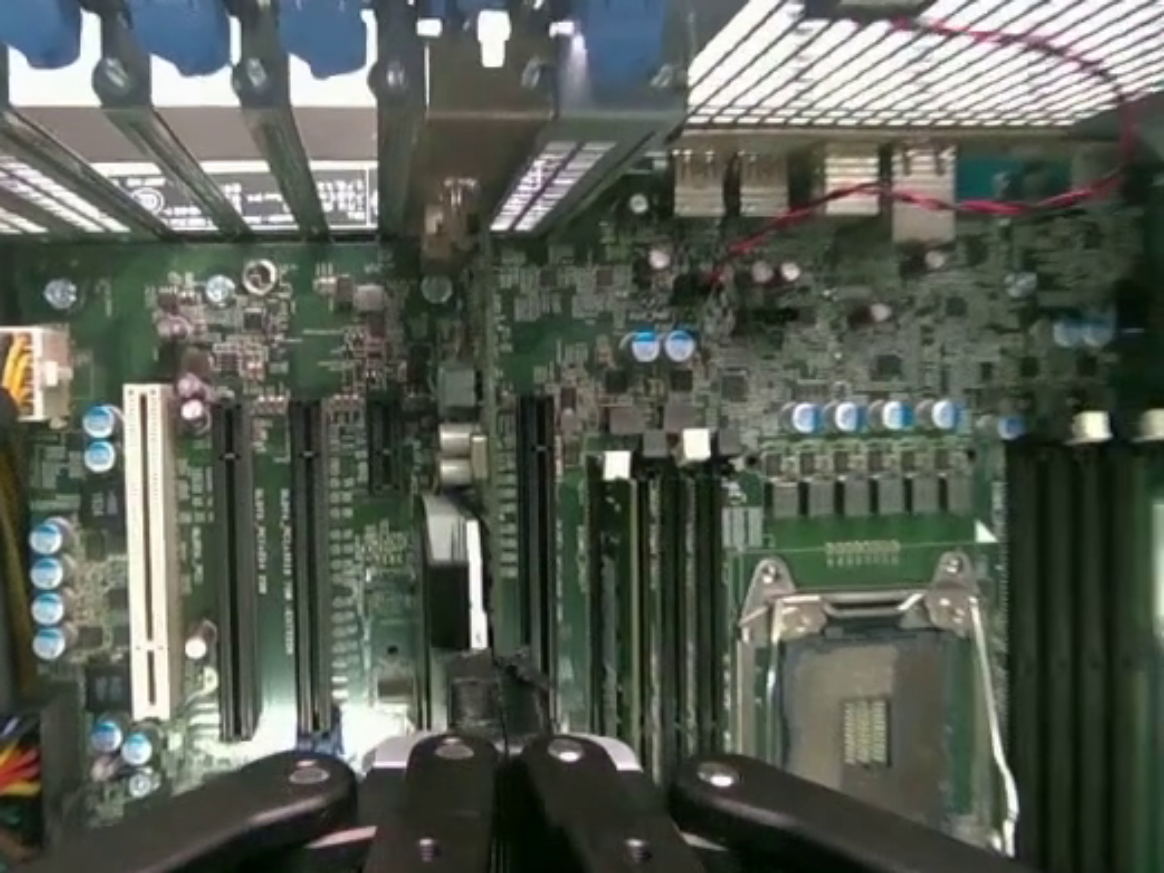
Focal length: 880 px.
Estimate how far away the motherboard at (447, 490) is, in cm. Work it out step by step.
Real size: about 27.5 cm
Opposite edges: (31, 479), (1007, 505)
Size in the image = sqrt((1007 - 31)^2 + (505 - 479)^2) = 976 px
Depth = focal length * real size / size in the image = 880 * 27.5 / 976 = 24.8 cm
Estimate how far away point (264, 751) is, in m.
0.237
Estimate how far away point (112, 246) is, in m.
0.234
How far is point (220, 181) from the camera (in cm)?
17.7
